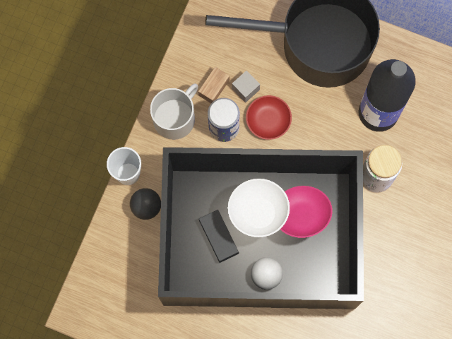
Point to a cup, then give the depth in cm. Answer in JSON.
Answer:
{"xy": [124, 165], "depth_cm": 242.6}

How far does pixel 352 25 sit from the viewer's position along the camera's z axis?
249.1cm

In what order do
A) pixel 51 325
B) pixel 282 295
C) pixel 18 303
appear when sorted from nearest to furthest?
pixel 282 295 < pixel 51 325 < pixel 18 303

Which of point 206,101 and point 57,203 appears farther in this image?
point 57,203

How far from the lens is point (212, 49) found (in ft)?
8.156

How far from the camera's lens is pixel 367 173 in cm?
230.9

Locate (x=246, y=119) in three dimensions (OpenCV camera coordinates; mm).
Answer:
(45, -107, 2427)

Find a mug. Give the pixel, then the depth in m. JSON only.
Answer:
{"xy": [174, 112], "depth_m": 2.451}

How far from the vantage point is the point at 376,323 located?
7.716 feet

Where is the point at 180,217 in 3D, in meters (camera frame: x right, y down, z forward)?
(-0.097, 0.103, 2.401)

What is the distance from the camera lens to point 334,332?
2.348 meters

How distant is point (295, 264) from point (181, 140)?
1.195 ft

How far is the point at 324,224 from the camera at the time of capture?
2.292m

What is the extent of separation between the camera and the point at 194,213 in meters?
2.403

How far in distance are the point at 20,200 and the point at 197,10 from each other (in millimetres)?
1116

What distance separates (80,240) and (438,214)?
4.248 feet

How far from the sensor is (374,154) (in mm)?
2278

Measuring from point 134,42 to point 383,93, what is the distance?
1420 mm

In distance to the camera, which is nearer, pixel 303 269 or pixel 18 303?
pixel 303 269
